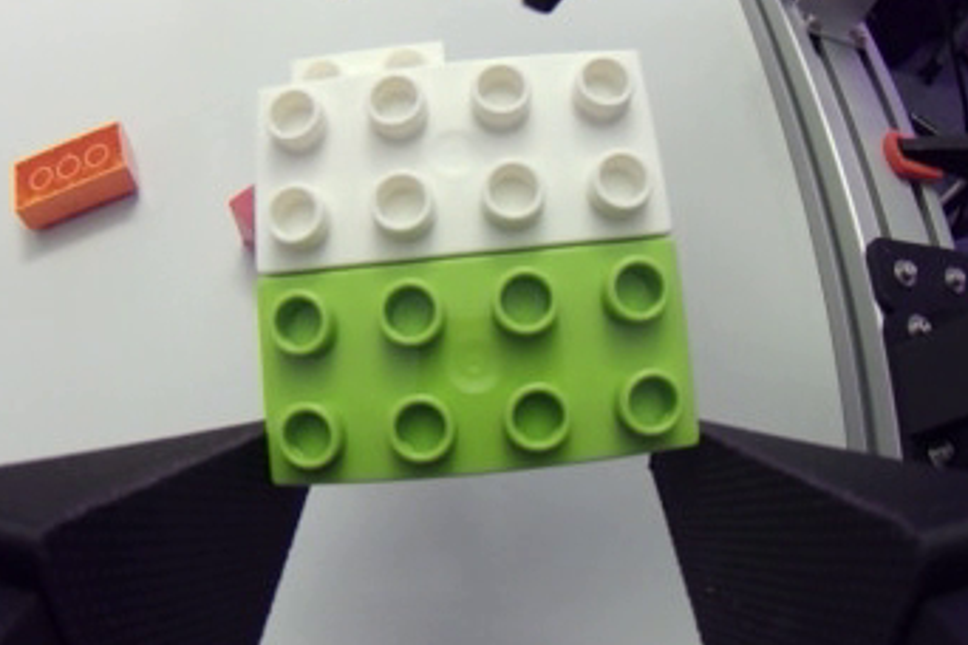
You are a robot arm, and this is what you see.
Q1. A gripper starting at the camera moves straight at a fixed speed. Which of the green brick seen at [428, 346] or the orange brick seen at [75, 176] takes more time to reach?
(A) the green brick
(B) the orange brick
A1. B

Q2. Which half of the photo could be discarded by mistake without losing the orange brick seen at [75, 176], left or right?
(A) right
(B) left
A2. A

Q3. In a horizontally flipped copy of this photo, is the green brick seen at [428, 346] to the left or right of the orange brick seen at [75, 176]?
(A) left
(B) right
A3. A

